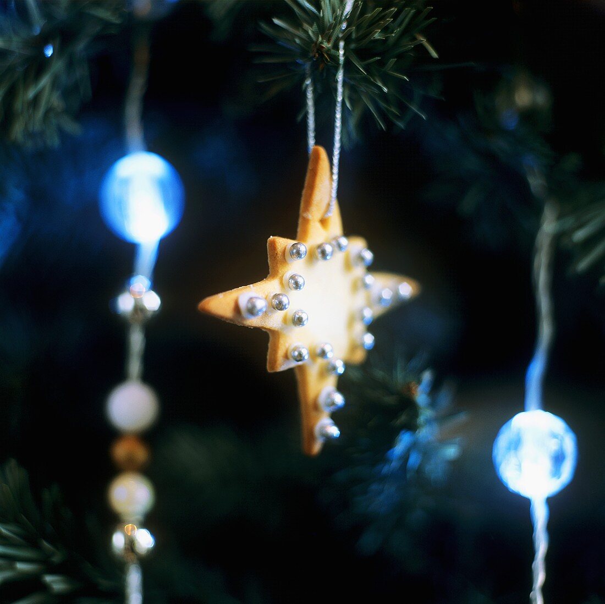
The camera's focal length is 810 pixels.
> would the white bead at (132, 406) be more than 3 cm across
no
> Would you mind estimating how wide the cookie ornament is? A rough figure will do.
~5 cm
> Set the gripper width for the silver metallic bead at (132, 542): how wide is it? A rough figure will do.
~1 cm
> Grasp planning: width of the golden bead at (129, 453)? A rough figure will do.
~1 cm
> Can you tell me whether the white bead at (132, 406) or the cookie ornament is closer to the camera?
the cookie ornament
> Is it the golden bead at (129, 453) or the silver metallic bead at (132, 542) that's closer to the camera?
the silver metallic bead
